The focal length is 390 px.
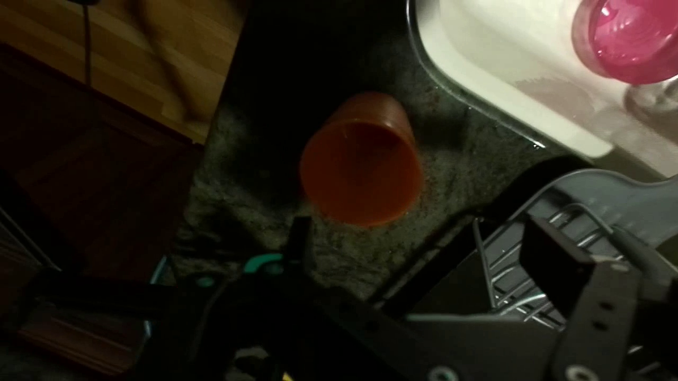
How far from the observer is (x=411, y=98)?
295 mm

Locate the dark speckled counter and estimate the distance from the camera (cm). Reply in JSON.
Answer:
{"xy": [254, 186], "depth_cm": 36.3}

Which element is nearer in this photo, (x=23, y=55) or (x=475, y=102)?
(x=475, y=102)

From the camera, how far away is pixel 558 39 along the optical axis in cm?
44.1

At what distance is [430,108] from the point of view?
0.974 feet

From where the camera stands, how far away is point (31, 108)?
3.775 ft

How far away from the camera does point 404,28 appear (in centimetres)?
27.0

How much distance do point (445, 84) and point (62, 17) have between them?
143.8 cm

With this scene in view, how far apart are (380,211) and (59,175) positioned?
3.549 ft

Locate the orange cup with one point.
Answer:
[365,169]

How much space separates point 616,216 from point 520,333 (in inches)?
10.23

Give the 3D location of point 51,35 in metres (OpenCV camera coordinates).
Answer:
(-0.953, -0.514, 1.278)

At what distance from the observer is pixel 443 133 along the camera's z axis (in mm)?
305

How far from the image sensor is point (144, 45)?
4.118ft

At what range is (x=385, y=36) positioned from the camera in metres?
0.275

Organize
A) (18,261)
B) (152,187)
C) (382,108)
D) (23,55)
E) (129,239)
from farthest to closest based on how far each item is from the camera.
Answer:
(23,55)
(152,187)
(129,239)
(18,261)
(382,108)

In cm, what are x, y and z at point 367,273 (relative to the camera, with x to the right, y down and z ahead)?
(2.6, 8.5, 40.1)

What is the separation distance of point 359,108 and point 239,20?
3.526 ft

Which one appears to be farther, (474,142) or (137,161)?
(137,161)
